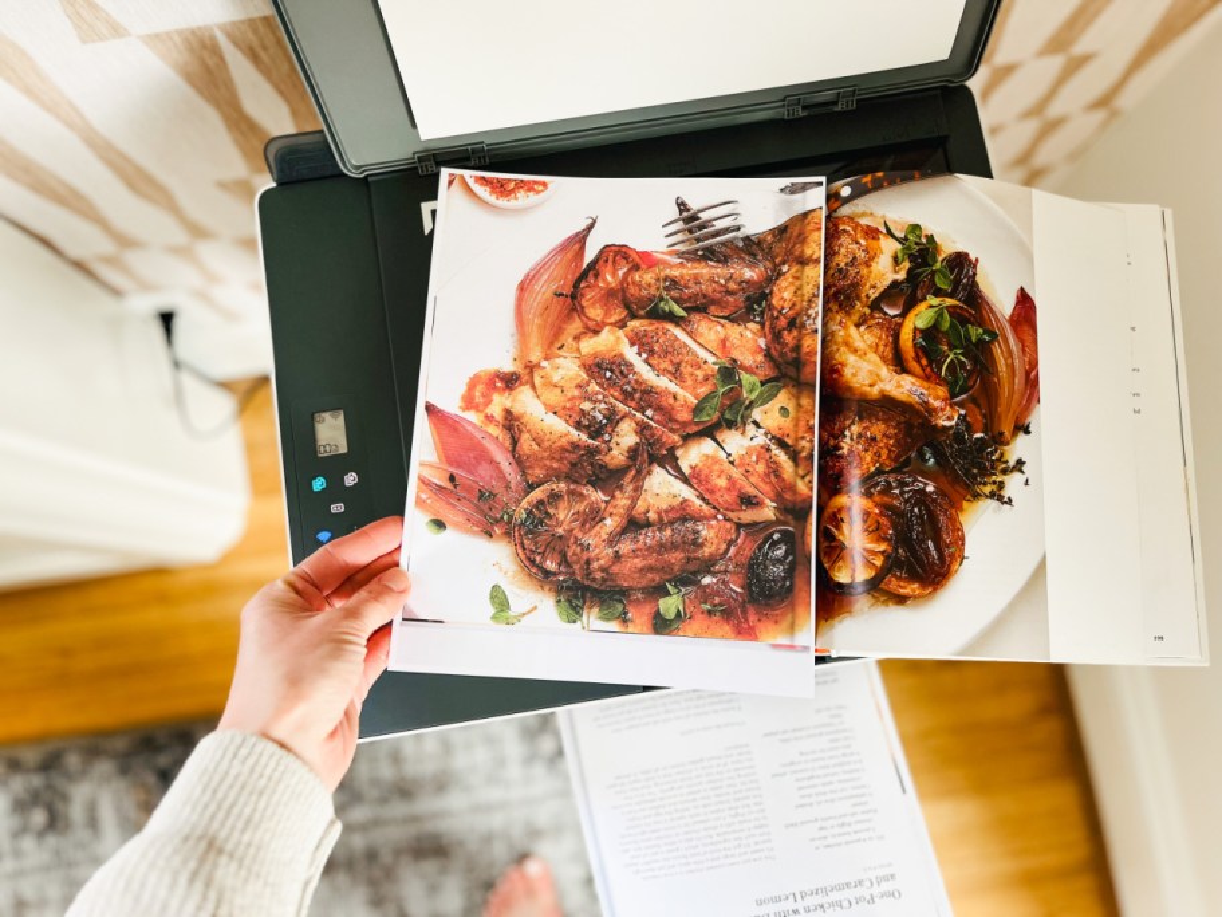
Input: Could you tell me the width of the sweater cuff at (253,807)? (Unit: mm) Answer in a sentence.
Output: Measured across, the sweater cuff at (253,807) comes to 87 millimeters.
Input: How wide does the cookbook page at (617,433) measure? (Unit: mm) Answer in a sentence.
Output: In reality, the cookbook page at (617,433) is 222 millimeters wide.
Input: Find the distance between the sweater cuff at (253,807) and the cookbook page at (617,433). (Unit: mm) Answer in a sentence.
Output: The straight-line distance between the sweater cuff at (253,807) and the cookbook page at (617,433) is 276 millimeters.
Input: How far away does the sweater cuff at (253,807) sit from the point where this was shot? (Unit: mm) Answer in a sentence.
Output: The range from the camera to the sweater cuff at (253,807) is 567 millimeters.
